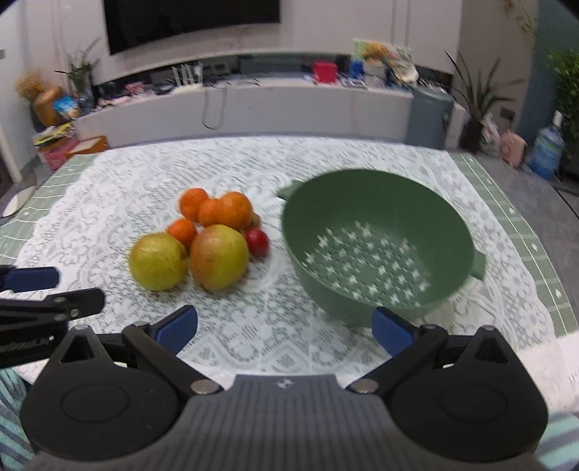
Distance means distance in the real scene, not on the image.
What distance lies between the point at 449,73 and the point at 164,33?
1911 millimetres

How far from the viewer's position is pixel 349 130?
4.978 feet

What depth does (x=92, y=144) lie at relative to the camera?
1453 mm

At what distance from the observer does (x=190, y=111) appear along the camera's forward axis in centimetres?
145.4

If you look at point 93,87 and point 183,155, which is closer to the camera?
point 183,155

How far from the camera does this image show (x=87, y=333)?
7.1 centimetres

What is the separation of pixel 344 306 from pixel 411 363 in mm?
134

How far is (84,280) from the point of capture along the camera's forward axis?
11.65 inches

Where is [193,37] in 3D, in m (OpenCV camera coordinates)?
(-0.589, -1.325, 1.296)

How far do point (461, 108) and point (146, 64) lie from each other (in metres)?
2.120

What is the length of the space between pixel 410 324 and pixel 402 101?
64.81 inches

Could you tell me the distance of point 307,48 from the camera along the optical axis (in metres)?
1.370

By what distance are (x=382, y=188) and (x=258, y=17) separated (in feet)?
5.054

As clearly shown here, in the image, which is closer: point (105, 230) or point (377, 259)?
point (377, 259)

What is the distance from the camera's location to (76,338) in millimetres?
67

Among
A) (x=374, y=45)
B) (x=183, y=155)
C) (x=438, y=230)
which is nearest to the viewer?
(x=438, y=230)

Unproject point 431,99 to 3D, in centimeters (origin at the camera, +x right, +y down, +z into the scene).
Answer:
(75.6, -74.4, 110.6)

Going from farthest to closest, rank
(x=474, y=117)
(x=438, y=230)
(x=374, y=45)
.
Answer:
(x=474, y=117) > (x=374, y=45) > (x=438, y=230)

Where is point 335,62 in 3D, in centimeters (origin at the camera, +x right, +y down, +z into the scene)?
(32.5, -118.0, 146.2)

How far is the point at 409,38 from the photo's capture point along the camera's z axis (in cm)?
122.6

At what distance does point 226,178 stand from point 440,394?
0.452m

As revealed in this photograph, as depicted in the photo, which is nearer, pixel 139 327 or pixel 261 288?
pixel 139 327

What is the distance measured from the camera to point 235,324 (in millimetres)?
261
